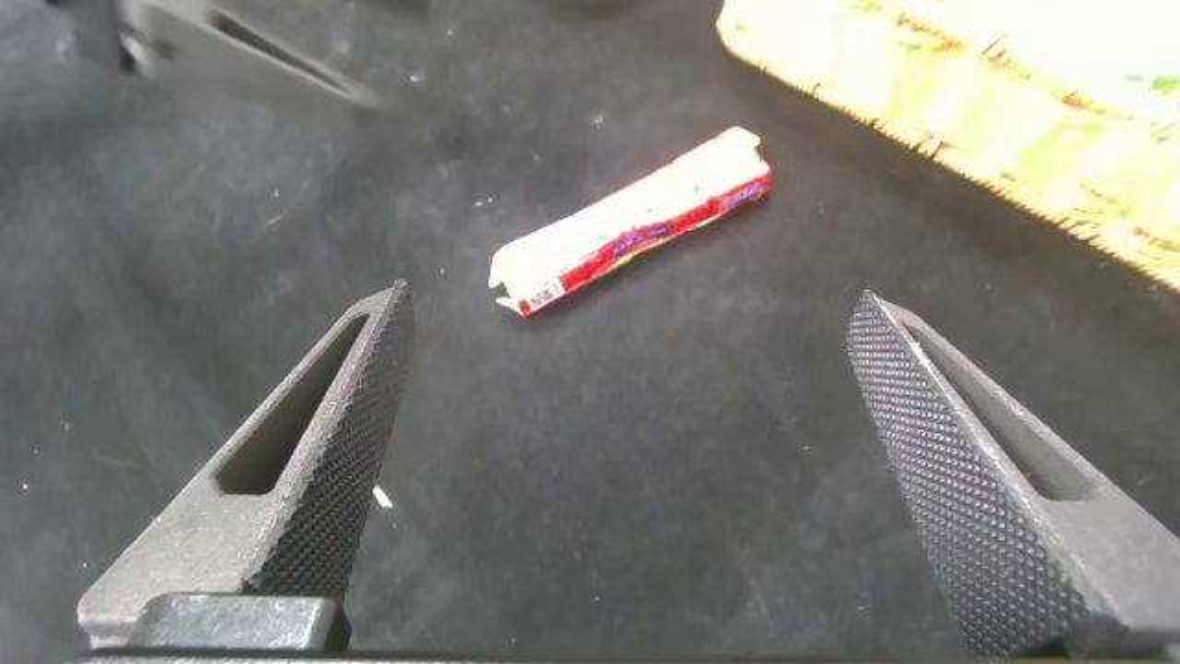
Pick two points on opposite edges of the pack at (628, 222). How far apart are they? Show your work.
Actual size ≈ 2.9 cm
Edge pixels: (614, 193), (643, 251)
Size in the image = √((643 - 614)² + (251 - 193)²) = 65 px
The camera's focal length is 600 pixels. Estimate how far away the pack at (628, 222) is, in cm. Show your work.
Depth = focal length × actual size / size in the image = 600 × 2.9 / 65 = 26.8 cm
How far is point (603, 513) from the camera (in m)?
0.243
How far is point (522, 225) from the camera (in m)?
0.298
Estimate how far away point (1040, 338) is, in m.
0.232
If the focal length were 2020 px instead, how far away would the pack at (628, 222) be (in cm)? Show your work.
Depth = focal length × actual size / size in the image = 2020 × 2.9 / 65 = 90.1 cm
